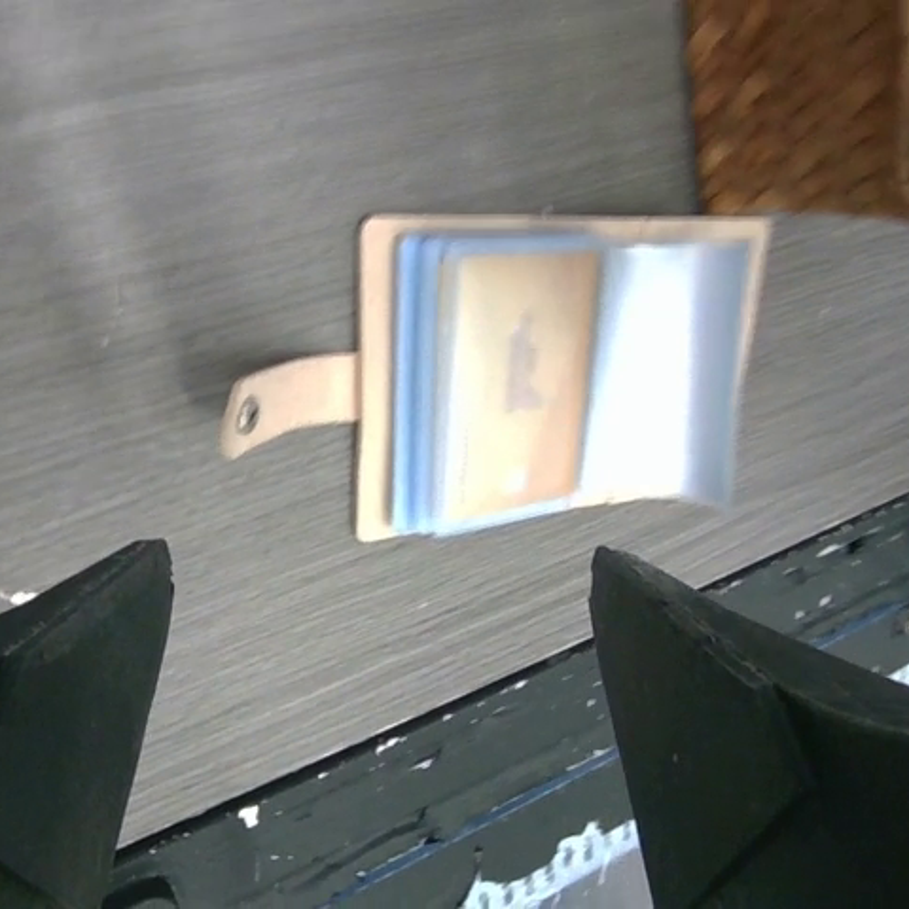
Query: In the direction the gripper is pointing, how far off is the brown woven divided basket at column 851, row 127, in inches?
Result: 5.1
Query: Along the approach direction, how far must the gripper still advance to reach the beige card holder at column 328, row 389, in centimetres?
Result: 9.4
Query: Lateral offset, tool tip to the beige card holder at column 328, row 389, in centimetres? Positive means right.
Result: -1.6
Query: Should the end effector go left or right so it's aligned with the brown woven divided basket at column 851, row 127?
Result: right
